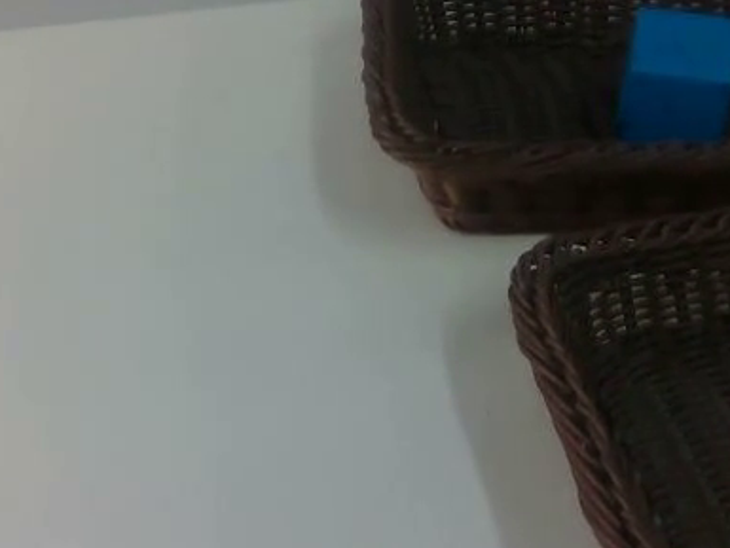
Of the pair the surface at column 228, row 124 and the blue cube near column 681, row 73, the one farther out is the surface at column 228, row 124.
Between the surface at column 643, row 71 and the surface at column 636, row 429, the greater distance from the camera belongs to the surface at column 643, row 71.
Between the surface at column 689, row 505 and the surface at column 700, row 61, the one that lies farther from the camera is the surface at column 700, row 61.
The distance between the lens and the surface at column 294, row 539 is 45.7 cm.
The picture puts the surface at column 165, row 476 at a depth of 47.8 cm.
